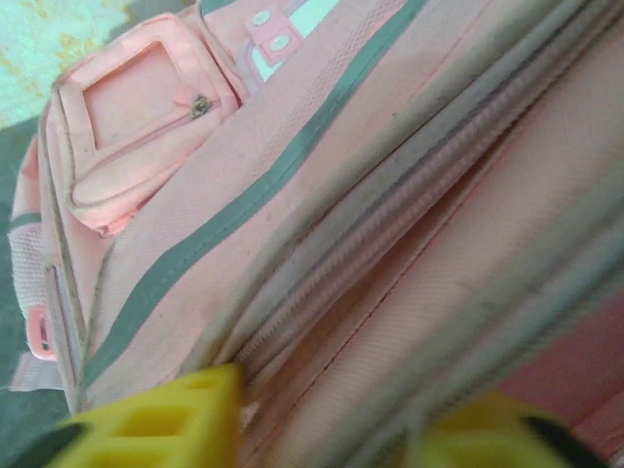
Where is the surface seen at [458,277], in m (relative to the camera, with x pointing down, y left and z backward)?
(0.008, -0.027, -0.068)

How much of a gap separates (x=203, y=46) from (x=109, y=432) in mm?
271

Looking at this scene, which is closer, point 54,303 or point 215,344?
point 215,344

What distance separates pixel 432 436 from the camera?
0.192 ft

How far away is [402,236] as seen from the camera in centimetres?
7.8

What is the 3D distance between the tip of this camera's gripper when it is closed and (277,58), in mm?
213

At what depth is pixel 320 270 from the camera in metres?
0.078

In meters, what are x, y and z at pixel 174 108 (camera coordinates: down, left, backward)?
(-0.085, 0.090, -0.257)

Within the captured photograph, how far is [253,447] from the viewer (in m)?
0.074

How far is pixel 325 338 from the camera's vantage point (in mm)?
81

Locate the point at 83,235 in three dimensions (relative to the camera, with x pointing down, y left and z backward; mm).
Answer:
(0, 144, -245)

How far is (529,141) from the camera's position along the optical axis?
7.0 centimetres

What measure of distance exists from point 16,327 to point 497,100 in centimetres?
35.3

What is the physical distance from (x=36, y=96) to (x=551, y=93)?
0.507 metres

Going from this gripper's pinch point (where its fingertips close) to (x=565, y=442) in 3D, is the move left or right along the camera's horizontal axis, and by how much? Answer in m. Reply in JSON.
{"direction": "right", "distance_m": 0.035}

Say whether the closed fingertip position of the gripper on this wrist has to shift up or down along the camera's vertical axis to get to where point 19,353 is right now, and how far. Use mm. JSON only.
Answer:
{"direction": "down", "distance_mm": 52}

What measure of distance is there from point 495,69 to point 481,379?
2.23 inches

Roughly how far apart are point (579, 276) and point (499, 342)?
0.64 inches

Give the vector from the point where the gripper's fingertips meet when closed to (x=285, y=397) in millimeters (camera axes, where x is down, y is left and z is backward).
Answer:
(-1, 6, 14)

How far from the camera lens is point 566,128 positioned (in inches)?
2.60

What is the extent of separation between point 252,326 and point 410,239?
0.038 metres

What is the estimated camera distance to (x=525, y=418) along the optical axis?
0.060 m

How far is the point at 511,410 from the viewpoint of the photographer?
0.065 metres

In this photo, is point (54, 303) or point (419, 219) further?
point (54, 303)

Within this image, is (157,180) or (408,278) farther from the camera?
(157,180)
